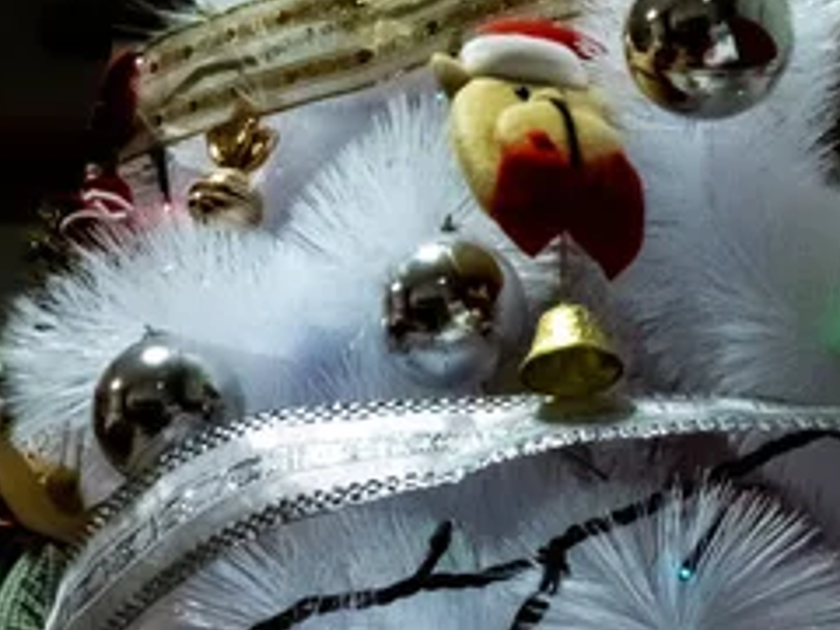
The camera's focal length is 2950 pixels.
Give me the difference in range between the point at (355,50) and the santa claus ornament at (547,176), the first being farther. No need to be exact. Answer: Roughly 0.18 metres
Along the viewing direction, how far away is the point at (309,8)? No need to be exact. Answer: Roughly 1.21 metres
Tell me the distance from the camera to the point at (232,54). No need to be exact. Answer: Roughly 1.22 metres
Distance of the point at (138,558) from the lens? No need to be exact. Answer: Roughly 1.02 metres
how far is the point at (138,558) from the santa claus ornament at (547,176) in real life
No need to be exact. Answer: Roughly 0.19 metres
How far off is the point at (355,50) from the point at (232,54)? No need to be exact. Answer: Roughly 0.06 metres
